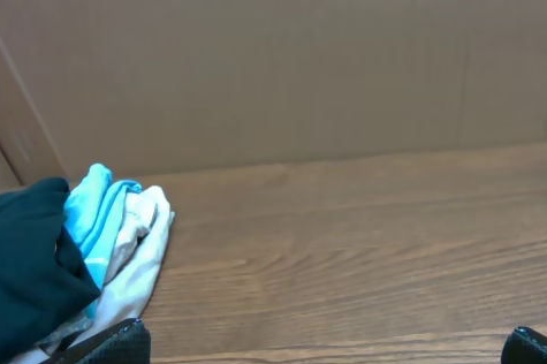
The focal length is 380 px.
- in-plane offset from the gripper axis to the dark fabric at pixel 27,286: left by 7.7 in and down by 3.1 in
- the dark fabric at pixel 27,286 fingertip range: 9.5 in
